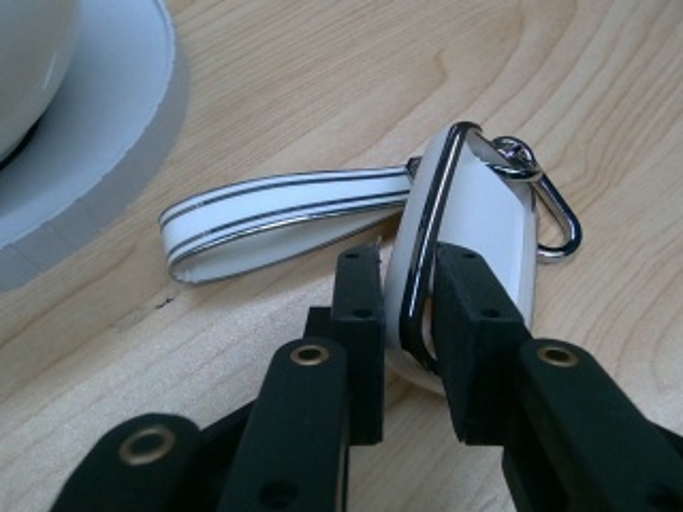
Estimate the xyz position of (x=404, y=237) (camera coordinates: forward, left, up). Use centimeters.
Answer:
(9.7, -1.3, 0.4)

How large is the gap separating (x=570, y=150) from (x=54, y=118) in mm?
168

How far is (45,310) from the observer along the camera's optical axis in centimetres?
12.9

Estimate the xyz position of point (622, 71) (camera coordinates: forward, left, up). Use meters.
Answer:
(0.179, -0.112, 0.074)

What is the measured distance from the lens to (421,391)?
11.4 cm

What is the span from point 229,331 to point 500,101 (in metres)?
0.13

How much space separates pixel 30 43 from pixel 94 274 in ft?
0.20

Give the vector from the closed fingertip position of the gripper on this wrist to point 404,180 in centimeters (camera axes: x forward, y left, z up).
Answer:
(2.0, -0.4, 2.9)

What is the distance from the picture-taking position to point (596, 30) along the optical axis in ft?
0.63

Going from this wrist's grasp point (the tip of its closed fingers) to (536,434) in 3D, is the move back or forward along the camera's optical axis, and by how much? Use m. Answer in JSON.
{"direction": "back", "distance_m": 0.052}

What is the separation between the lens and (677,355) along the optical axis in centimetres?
12.3

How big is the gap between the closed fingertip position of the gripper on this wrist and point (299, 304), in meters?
0.03

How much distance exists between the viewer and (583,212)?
0.15 m

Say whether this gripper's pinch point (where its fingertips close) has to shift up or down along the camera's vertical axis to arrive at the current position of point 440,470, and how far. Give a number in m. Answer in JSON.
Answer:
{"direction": "down", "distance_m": 0.044}

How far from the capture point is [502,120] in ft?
0.54

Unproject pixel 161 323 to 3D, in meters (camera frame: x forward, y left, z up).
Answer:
(0.127, 0.049, -0.018)

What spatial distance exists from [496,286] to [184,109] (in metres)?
0.13

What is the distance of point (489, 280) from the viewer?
0.08m

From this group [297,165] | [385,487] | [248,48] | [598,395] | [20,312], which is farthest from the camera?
[248,48]

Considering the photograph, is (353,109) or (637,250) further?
(353,109)

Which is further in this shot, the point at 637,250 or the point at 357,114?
the point at 357,114

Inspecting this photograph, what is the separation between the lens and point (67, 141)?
0.14 metres

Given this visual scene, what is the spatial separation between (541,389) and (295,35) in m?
0.17

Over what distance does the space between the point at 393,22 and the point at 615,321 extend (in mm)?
143

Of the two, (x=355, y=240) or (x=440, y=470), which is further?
(x=355, y=240)

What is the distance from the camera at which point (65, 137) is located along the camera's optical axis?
0.462 ft

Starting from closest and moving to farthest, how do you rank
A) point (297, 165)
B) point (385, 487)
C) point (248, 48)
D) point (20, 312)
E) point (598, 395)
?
point (598, 395)
point (385, 487)
point (20, 312)
point (297, 165)
point (248, 48)
